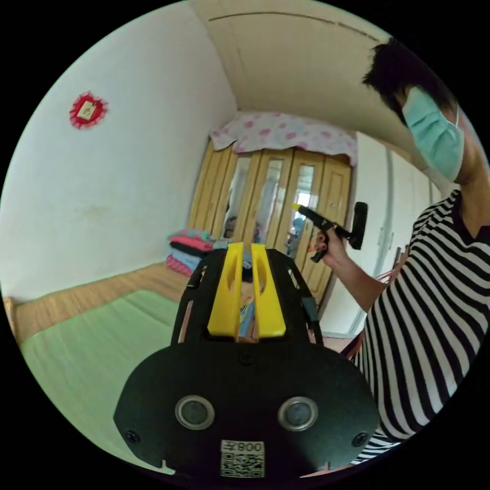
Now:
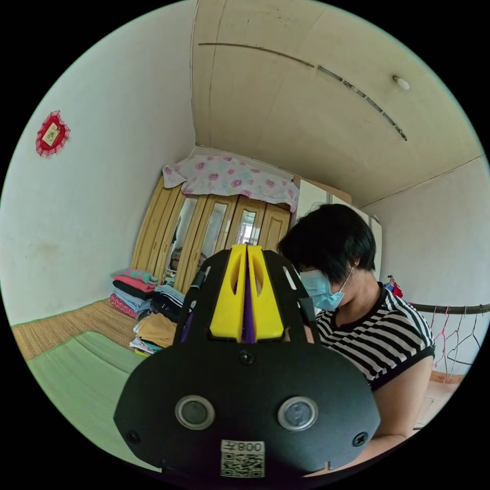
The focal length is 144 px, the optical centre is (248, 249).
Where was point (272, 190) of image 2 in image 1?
[329, 142]
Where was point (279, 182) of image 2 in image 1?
[335, 133]
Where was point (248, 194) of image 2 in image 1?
[304, 145]
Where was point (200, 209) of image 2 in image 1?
[255, 166]
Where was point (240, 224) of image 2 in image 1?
[298, 179]
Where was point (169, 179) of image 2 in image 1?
[219, 141]
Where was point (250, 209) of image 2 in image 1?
[308, 162]
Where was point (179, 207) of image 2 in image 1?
[232, 167]
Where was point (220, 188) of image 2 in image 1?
[273, 142]
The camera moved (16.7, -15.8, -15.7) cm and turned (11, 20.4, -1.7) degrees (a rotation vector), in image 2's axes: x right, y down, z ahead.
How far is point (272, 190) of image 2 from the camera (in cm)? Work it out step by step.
Match in image 1: (329, 142)
Lens distortion: too large to triangulate
Estimated depth ≈ 196.7 cm
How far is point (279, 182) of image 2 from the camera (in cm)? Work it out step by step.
Match in image 1: (335, 133)
Lens distortion: too large to triangulate
Estimated depth ≈ 202.6 cm
